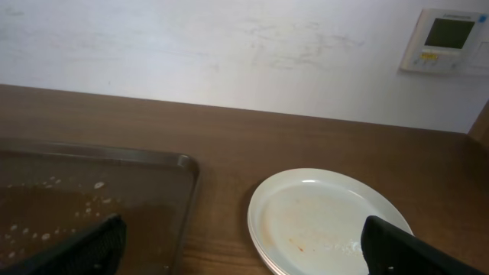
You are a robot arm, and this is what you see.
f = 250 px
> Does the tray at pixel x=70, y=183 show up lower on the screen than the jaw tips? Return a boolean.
false
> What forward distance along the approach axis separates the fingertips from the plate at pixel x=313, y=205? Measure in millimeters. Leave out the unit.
193
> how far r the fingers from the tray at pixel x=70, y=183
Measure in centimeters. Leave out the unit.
34.0
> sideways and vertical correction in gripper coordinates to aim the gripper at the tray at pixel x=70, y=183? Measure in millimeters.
left 238 / down 128
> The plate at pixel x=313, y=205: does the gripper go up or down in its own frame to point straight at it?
down
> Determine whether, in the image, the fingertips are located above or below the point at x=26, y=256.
above
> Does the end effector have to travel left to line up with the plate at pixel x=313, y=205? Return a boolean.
false
